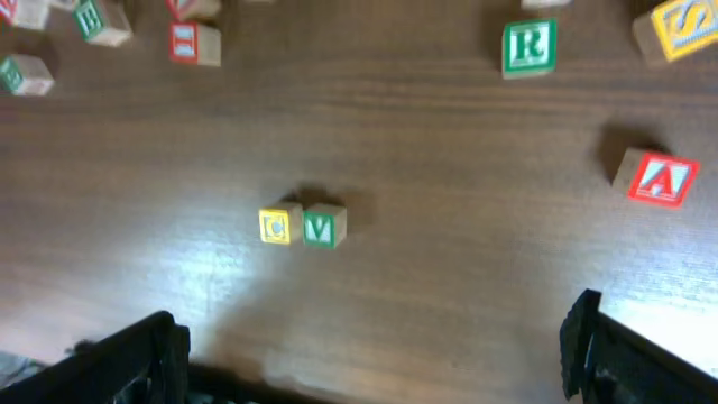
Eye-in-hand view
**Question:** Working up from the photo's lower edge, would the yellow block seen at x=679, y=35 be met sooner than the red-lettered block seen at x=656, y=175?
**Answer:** no

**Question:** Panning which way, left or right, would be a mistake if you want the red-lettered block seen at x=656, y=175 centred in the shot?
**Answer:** left

